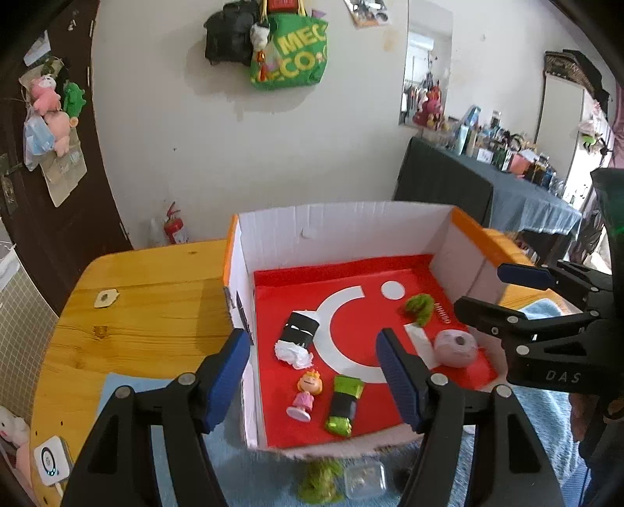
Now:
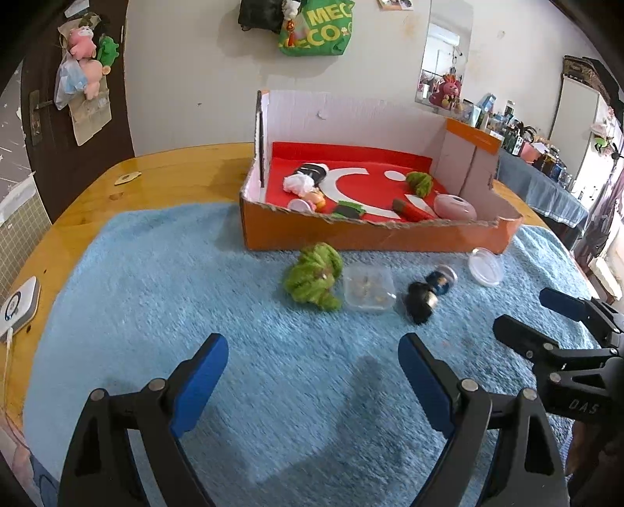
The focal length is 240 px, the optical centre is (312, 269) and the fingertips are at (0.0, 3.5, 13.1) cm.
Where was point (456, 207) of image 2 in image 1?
[458, 357]
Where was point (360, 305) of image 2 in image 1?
[359, 496]
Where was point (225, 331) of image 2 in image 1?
out of view
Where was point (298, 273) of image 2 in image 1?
[308, 495]
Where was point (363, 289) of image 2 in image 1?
[361, 485]
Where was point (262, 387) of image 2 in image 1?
out of view
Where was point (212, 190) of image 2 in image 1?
[201, 348]
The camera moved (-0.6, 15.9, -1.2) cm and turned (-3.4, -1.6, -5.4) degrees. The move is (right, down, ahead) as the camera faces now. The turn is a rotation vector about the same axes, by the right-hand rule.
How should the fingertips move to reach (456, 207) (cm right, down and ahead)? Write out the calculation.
In image 1: (458, 357)
Lens distortion: too large to triangulate
Depth ≈ 21.9 cm
Right of the camera ≈ 15.6 cm
Down from the camera ≈ -6.7 cm
From the fingertips = (right, down, depth) - fingertips = (15.6, -6.7, 21.9) - (0.0, 3.5, 13.1) = (15.6, -10.2, 8.8) cm
If I closed now, would that point be between the fingertips? no
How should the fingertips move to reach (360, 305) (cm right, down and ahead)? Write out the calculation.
In image 1: (359, 496)
Lens distortion: too large to triangulate
Depth ≈ 14.9 cm
Right of the camera = (x - centre x) · depth / focal length = (360 - 312) · 14.9 / 240 = 3.0 cm
Down from the camera = (y - centre y) · depth / focal length = (305 - 269) · 14.9 / 240 = 2.2 cm
From the fingertips = (right, down, depth) - fingertips = (3.0, 2.2, 14.9) - (0.0, 3.5, 13.1) = (3.0, -1.3, 1.8) cm
If I closed now, would that point be between the fingertips? no
